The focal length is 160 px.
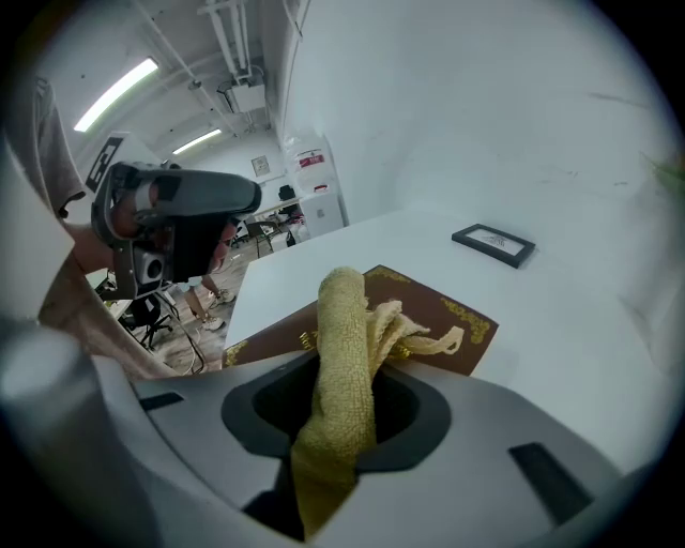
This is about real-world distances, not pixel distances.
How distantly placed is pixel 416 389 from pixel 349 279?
6.9cm

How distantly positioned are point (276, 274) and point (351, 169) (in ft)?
2.729

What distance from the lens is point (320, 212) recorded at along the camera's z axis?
1229 mm

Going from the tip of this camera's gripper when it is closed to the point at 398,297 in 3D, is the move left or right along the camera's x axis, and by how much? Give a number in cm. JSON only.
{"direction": "right", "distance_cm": 7.0}

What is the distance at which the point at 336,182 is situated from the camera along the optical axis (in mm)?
1187

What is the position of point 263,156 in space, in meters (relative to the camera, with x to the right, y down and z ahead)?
(-2.261, -3.340, 3.952)

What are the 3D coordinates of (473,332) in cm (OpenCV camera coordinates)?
(11.3, 5.3, 11.0)

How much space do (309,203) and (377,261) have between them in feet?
3.423

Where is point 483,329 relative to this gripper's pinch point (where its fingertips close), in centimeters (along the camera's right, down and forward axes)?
(13.1, -0.1, 0.2)

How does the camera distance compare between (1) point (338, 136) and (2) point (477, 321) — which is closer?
(2) point (477, 321)

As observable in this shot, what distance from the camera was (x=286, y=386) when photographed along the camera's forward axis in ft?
0.216

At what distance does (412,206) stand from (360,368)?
0.630 m

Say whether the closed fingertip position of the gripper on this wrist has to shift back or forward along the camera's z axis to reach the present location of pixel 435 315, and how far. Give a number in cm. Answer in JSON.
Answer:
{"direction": "forward", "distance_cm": 2.9}

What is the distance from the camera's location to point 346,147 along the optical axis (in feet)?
2.736

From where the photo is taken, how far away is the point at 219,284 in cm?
238.1

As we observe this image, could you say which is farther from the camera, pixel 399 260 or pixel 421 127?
pixel 421 127

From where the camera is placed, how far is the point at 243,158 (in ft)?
12.355

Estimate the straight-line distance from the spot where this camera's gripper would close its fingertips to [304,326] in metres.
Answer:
0.071

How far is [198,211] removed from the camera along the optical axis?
9.2cm

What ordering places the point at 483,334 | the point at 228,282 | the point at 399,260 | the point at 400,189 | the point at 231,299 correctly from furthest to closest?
the point at 228,282 > the point at 231,299 > the point at 400,189 > the point at 399,260 > the point at 483,334

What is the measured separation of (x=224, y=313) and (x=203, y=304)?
0.670 meters

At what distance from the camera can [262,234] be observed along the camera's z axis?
9.201ft

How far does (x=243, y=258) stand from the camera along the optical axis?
10.078 feet

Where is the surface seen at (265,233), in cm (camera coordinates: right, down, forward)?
(-137.3, -66.1, 279.8)

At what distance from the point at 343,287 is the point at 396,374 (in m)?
0.057

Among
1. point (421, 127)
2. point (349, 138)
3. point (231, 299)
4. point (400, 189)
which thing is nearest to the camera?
point (421, 127)
